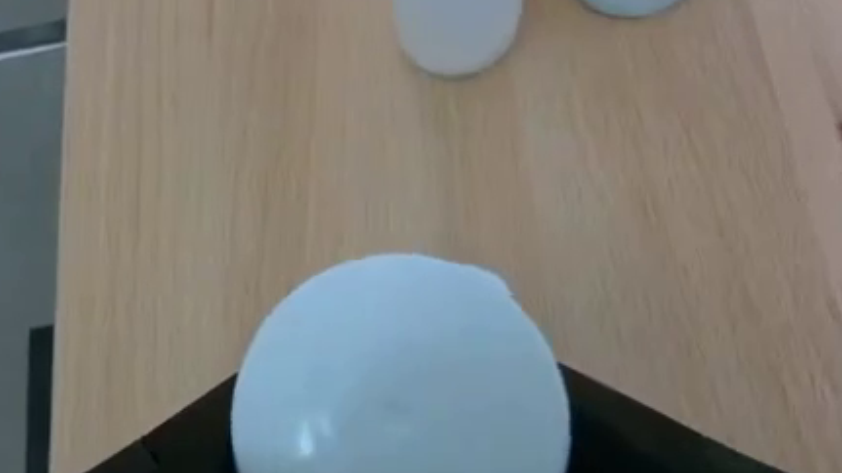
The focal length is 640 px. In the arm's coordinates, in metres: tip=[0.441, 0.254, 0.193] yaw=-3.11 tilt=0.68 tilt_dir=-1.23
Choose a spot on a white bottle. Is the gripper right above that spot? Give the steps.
White bottle: pixel (397, 423)
Spot straight below the gripper: (398, 389)
Offset right in the image ≈ 0.006 m
Offset up in the image ≈ -0.009 m
Image right, in the arm's axes = (cos(yaw), sin(yaw)) = (cos(-3.11), sin(-3.11)) = (-1.000, -0.032)
Image up, in the arm's axes = (-sin(yaw), cos(yaw)) = (0.032, -1.000)
Move = offset right × image right + offset up × image up = 0.006 × (-1.000, -0.032) + (-0.009) × (0.032, -1.000) = (-0.006, 0.009) m
Target = tip + move = (0.441, 0.254) + (-0.006, 0.009) = (0.435, 0.263) m
Distance to move = √((-0.006)² + 0.009²) = 0.011 m
Lined up (within 0.02 m)? 0.011 < 0.02, so yes
